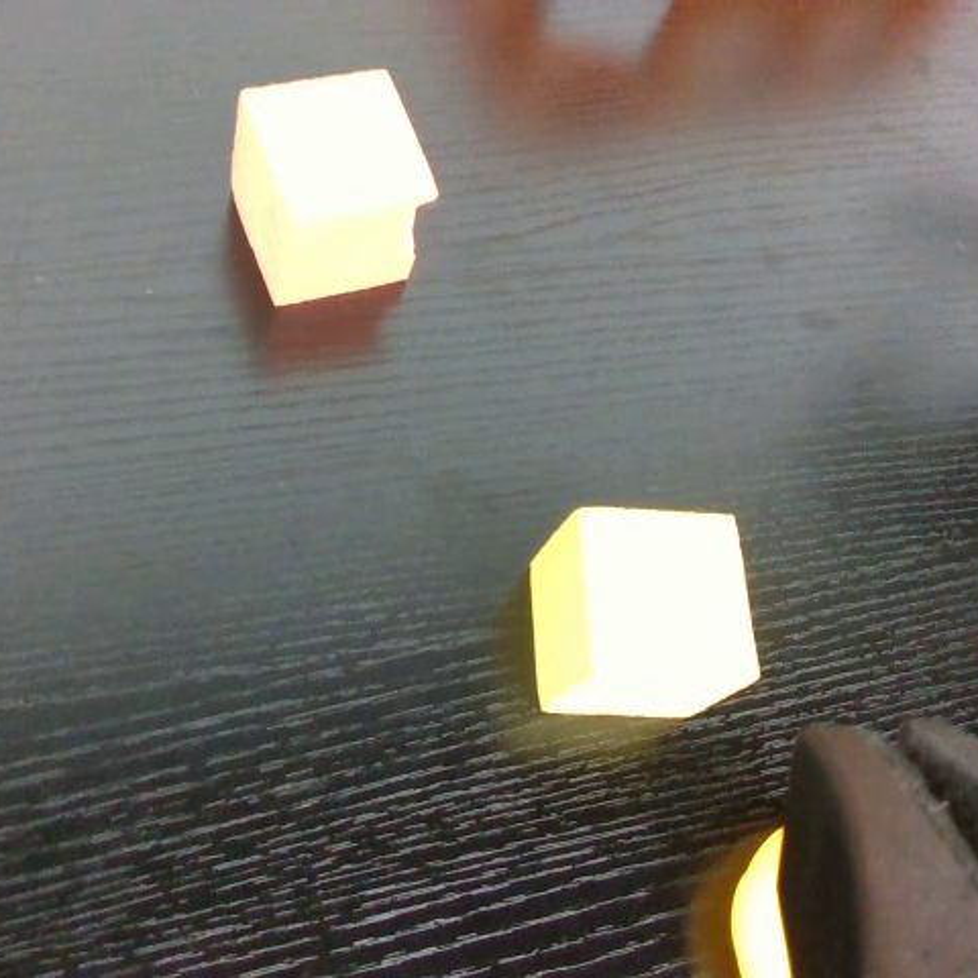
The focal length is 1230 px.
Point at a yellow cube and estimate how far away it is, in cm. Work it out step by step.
Pixel: (642, 622)
Endpoints: (532, 612), (748, 612)
Apparent size = 748 - 532 = 216 px
Physical size ≈ 4.9 cm
Depth = focal length × physical size / apparent size = 1230 × 4.9 / 216 = 27.9 cm
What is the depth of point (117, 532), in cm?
28.0
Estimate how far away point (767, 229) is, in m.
0.358
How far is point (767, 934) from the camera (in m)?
0.257
